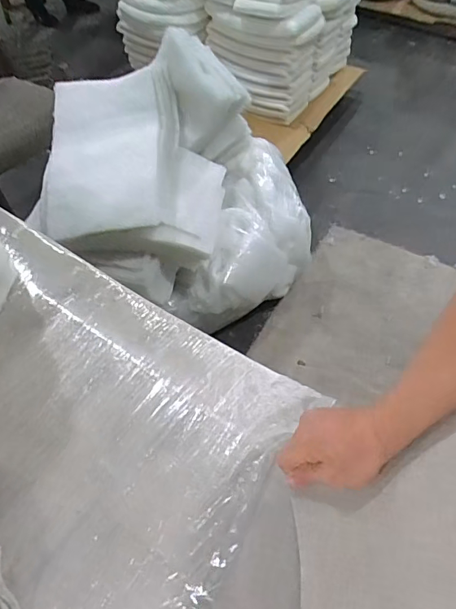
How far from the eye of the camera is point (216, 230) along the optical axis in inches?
50.16

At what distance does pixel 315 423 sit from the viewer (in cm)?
47.1

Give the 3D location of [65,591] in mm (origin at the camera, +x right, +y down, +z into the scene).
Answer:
(-174, 306, 474)

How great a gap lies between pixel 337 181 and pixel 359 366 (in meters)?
0.84

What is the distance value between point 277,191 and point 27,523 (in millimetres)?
1158

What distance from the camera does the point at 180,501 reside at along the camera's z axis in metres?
0.52

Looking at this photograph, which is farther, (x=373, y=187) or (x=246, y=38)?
(x=373, y=187)

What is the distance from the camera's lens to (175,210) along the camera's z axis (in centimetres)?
116.0

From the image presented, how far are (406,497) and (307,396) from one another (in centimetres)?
18.4

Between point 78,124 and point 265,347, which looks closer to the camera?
point 78,124

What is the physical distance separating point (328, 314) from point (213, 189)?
1.940 ft

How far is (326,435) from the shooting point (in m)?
0.46

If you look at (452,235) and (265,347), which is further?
(452,235)

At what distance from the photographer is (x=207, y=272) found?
4.196 feet

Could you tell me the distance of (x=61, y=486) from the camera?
0.54m

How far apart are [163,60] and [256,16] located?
714 millimetres

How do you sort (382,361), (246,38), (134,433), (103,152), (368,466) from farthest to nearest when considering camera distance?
(246,38) > (382,361) > (103,152) > (134,433) > (368,466)

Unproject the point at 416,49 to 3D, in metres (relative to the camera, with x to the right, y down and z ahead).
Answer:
(1.029, -1.393, 2.426)

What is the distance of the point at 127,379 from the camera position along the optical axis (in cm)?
61.5

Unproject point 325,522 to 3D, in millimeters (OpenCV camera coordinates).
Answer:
(104, 230, 470)

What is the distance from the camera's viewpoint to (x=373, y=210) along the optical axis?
5.994ft

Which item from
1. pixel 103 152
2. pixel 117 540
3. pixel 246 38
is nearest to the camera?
pixel 117 540

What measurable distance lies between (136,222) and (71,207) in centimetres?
15.9
